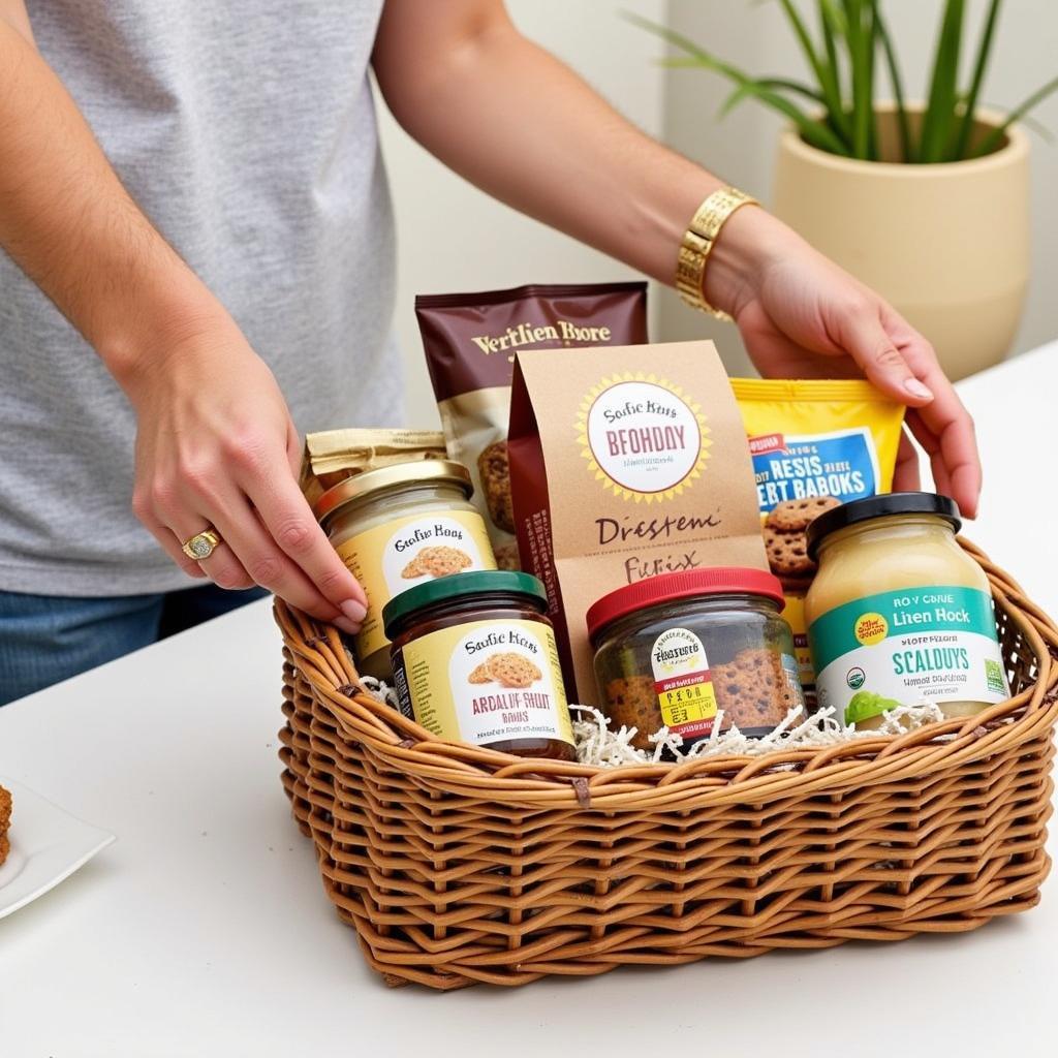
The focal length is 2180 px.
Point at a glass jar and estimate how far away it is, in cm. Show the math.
Pixel: (900, 611)
Opposite edges: (865, 500), (944, 714)
Size in the image = √((944 - 865)² + (714 - 500)²) = 228 px
True size ≈ 11.3 cm
Distance = focal length · true size / size in the image = 2180 · 11.3 / 228 = 108.0 cm
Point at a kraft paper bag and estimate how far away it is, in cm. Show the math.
Pixel: (625, 478)
Opposite edges: (571, 701), (657, 345)
Size in the image = √((657 - 571)² + (701 - 345)²) = 366 px
True size ≈ 19.5 cm
Distance = focal length · true size / size in the image = 2180 · 19.5 / 366 = 116.1 cm
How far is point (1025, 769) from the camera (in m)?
1.058
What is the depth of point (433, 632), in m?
1.033
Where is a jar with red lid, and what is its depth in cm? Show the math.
Pixel: (695, 655)
Opposite edges: (596, 655), (792, 653)
Size in the image = √((792 - 596)² + (655 - 653)²) = 196 px
True size ≈ 9.6 cm
Distance = focal length · true size / size in the image = 2180 · 9.6 / 196 = 106.8 cm
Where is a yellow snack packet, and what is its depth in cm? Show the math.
Pixel: (811, 468)
Opposite edges: (803, 686), (827, 379)
Size in the image = √((827 - 803)² + (686 - 379)²) = 308 px
True size ≈ 17.5 cm
Distance = focal length · true size / size in the image = 2180 · 17.5 / 308 = 123.9 cm
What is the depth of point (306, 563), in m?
1.060
